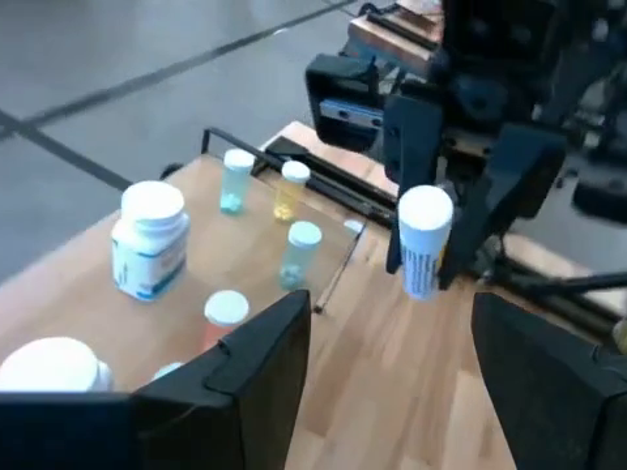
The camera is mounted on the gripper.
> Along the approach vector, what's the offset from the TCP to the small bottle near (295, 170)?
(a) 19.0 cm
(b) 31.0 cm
b
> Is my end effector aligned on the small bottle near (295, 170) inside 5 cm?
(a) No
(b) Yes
a
